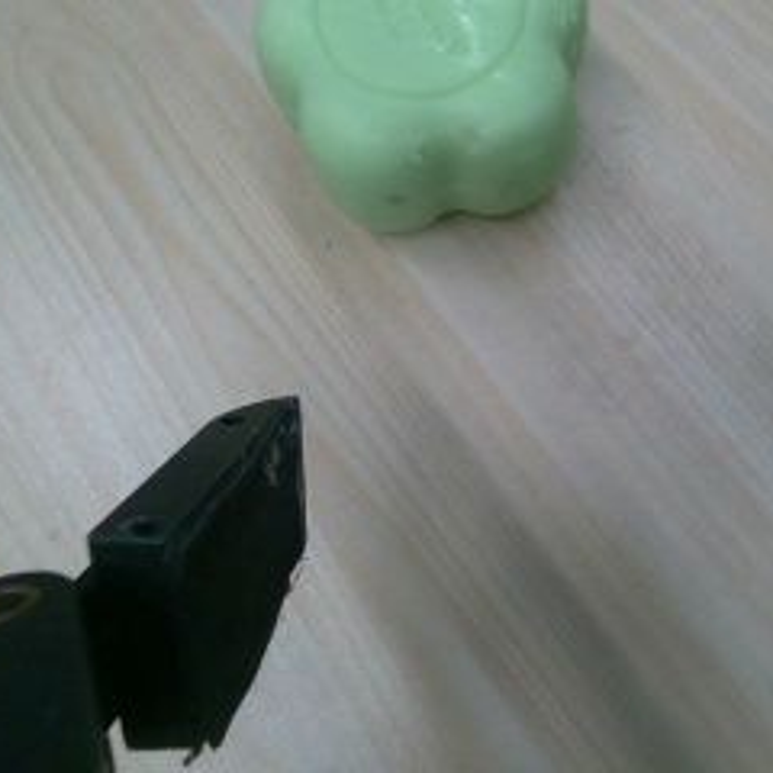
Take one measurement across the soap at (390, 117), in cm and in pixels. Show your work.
Physical size ≈ 5.2 cm
Opposite edges: (291, 117), (574, 117)
Size in the image = 574 - 291 = 283 px
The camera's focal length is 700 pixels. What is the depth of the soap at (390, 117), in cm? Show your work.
Depth = focal length × physical size / size in the image = 700 × 5.2 / 283 = 12.9 cm
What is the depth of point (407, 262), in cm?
15.2
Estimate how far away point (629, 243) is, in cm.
15.2
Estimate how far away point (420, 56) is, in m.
0.122
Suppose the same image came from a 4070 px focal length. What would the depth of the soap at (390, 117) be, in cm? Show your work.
Depth = focal length × physical size / size in the image = 4070 × 5.2 / 283 = 74.8 cm
